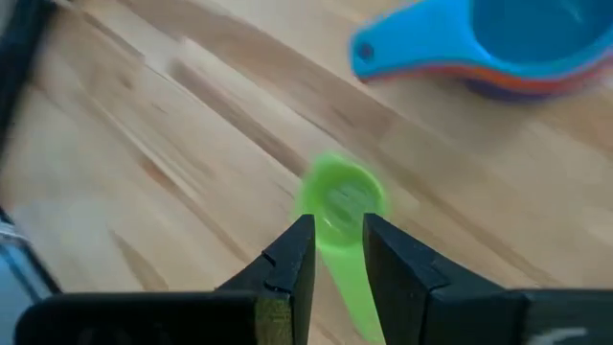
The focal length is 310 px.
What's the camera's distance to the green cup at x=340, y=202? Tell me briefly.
Looks like 24.7 centimetres.
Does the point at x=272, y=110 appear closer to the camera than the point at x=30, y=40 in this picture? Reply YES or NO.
YES
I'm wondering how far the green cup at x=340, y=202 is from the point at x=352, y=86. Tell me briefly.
Looks like 9.4 centimetres.
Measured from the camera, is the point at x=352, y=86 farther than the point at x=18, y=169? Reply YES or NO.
NO
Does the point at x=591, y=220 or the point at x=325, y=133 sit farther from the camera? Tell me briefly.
The more distant is the point at x=325, y=133.
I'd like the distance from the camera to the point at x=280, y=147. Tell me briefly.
Somewhere near 27.9 centimetres.
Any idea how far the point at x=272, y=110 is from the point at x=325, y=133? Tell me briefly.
Roughly 5.6 centimetres.
